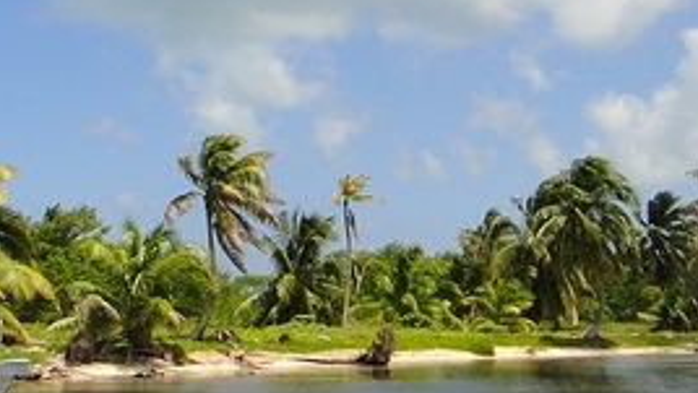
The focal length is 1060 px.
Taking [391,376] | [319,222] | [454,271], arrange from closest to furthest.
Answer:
[391,376]
[319,222]
[454,271]

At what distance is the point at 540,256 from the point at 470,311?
24.7 ft

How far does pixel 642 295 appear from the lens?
72.6m

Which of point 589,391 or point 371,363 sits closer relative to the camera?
point 589,391

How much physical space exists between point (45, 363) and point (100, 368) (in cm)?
172

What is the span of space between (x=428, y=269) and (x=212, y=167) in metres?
22.5

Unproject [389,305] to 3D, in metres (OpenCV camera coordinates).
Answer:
(2.13, 5.72, 55.38)

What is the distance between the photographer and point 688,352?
5614cm

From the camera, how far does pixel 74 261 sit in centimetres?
4291

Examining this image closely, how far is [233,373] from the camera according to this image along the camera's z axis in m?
37.2

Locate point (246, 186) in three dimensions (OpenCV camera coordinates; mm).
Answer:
(-3983, -396, 41348)

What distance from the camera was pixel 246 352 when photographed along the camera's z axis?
39849 millimetres

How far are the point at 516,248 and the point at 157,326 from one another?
27.2 metres

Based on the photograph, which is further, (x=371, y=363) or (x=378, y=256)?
(x=378, y=256)

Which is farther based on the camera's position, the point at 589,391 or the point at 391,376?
the point at 391,376

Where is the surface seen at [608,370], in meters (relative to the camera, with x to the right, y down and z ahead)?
(10.11, 6.81, 41.20)

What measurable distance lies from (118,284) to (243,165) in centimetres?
721

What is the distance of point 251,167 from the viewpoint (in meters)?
41.1

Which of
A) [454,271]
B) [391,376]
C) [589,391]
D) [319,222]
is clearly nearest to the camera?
[589,391]

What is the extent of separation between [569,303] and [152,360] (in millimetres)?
30102

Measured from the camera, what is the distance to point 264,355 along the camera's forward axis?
40.2m

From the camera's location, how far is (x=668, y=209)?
66.4 metres

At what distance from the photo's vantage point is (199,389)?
31389mm
